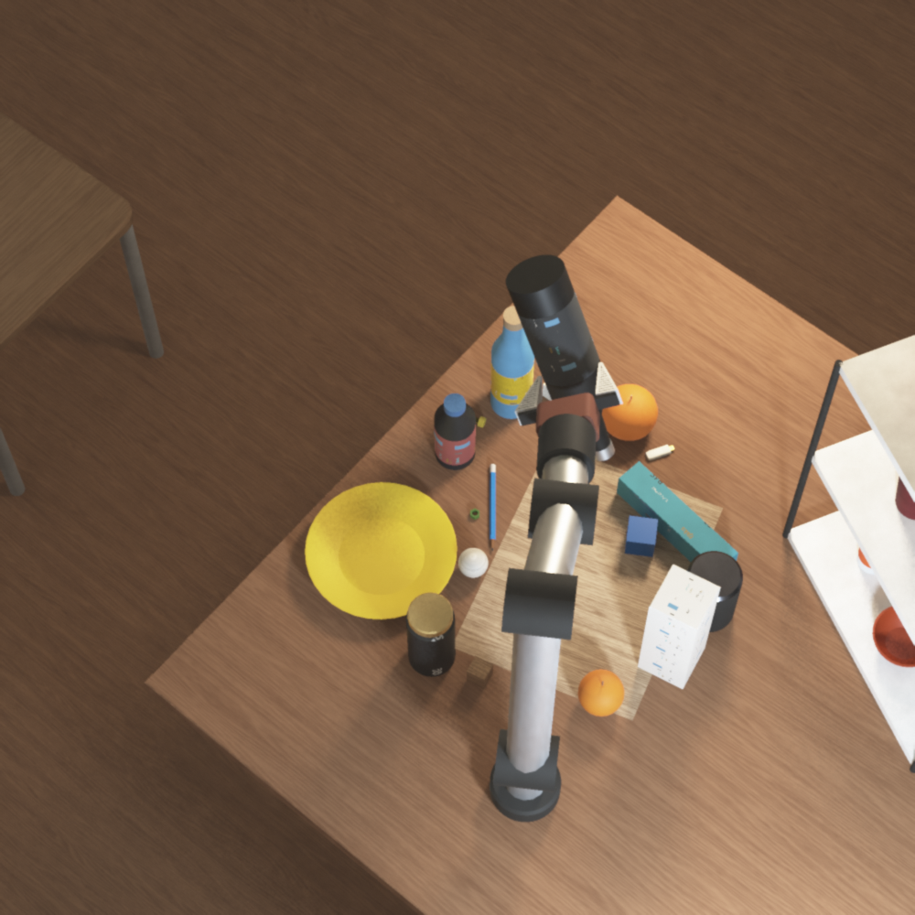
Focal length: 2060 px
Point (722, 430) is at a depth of 295 centimeters.
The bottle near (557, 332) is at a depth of 253 centimeters.
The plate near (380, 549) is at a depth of 286 centimeters.
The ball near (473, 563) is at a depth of 281 centimeters.
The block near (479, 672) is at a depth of 274 centimeters.
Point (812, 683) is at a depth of 276 centimeters.
